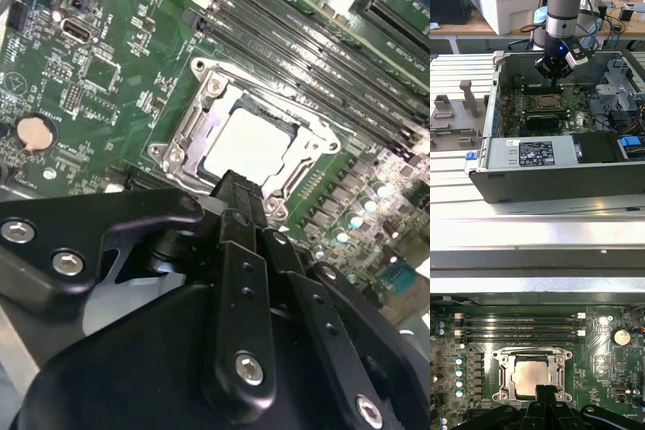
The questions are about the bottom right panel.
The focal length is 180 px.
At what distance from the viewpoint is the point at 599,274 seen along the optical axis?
0.08 metres

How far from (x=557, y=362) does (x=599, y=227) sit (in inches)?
7.81

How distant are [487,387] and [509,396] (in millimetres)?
32

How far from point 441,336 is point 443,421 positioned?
0.11m

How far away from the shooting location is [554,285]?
80mm

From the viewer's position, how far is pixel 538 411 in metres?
0.10

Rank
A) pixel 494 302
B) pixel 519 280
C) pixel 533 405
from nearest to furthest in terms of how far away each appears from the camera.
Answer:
1. pixel 519 280
2. pixel 533 405
3. pixel 494 302

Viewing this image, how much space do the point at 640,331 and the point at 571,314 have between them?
3.54 inches

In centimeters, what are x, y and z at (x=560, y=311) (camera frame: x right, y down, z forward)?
(3.0, -1.5, 22.9)

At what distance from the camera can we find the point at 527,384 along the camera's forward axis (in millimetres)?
223

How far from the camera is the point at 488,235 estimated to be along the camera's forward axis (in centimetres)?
25.7

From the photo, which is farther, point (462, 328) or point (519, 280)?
point (462, 328)

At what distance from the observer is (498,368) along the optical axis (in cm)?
23.0

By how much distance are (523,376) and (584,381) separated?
8.0 cm

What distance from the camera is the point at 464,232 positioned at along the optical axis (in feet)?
0.84

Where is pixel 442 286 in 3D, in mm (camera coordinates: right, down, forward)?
(-43, -16, 80)

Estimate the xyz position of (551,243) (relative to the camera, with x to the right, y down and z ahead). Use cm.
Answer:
(2.0, -11.4, 25.6)

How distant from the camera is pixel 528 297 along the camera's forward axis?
0.18 metres

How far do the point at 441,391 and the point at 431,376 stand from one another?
0.03 metres

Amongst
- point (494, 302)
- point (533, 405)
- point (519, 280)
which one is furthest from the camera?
point (494, 302)

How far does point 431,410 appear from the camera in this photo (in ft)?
0.74

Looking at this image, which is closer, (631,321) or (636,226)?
(631,321)

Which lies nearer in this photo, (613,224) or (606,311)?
(606,311)
